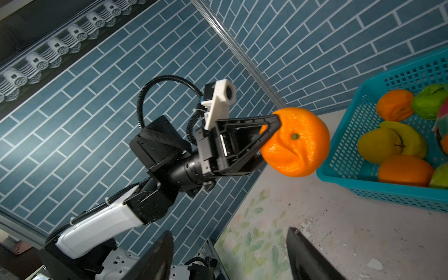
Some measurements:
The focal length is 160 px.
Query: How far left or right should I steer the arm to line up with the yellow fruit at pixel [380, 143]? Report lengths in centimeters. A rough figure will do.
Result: right: 34 cm
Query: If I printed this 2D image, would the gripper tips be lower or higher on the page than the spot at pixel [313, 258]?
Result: higher
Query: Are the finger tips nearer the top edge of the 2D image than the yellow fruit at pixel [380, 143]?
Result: no
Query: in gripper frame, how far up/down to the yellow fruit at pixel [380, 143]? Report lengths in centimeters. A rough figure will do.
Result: down: 6 cm
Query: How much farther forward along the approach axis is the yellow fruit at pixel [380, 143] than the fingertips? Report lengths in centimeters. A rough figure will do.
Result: 25 cm
